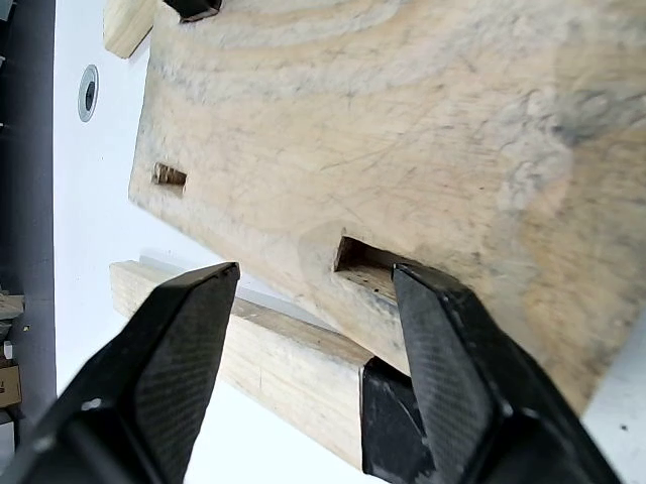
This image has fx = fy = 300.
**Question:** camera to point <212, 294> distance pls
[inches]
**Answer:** I'd estimate 3.2 inches.

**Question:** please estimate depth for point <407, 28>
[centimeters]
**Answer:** 9.5 centimeters from the camera.

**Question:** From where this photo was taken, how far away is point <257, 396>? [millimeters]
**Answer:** About 159 millimeters from the camera.

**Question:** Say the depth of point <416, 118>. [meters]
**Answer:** Around 0.097 meters.

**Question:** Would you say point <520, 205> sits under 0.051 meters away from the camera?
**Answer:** No

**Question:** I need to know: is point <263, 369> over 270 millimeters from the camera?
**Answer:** No

